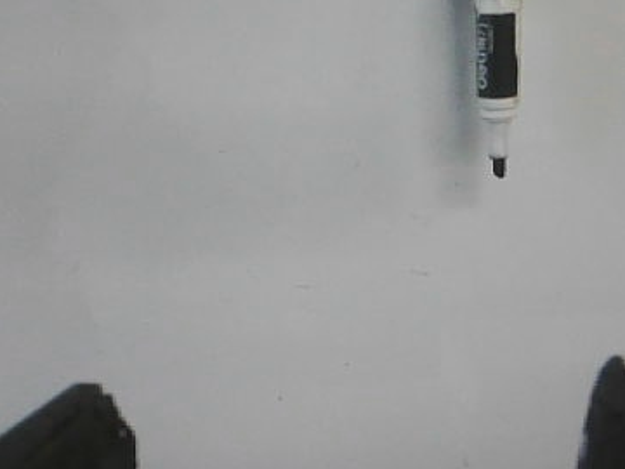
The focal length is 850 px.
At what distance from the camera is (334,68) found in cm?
31.3

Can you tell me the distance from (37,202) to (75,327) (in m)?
0.06

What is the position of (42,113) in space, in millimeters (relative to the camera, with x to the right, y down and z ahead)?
(-100, -45, 324)

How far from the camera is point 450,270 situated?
0.34m

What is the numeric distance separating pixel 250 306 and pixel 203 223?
41 millimetres

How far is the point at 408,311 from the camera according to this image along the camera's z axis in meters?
0.35

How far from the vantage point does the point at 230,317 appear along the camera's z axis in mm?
355

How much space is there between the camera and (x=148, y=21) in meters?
0.31

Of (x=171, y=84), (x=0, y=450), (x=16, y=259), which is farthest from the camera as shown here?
(x=16, y=259)

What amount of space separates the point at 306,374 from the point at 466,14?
0.530ft

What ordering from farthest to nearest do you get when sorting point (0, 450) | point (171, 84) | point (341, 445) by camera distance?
point (341, 445) > point (171, 84) > point (0, 450)

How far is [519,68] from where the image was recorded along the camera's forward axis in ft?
0.96

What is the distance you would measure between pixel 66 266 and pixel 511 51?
7.54 inches

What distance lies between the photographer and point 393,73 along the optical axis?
31.4 cm

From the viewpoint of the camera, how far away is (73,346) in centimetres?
36.2

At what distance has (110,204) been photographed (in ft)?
1.10

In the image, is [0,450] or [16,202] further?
[16,202]

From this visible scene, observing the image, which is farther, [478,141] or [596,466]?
[478,141]

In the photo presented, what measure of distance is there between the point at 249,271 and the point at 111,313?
0.197ft

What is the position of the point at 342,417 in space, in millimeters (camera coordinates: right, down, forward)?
(13, 81, 373)

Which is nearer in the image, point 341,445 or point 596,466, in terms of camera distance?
point 596,466

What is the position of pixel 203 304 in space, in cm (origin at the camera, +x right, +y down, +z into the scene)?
(-4.5, 2.9, 35.3)

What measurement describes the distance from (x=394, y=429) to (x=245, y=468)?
0.07 meters
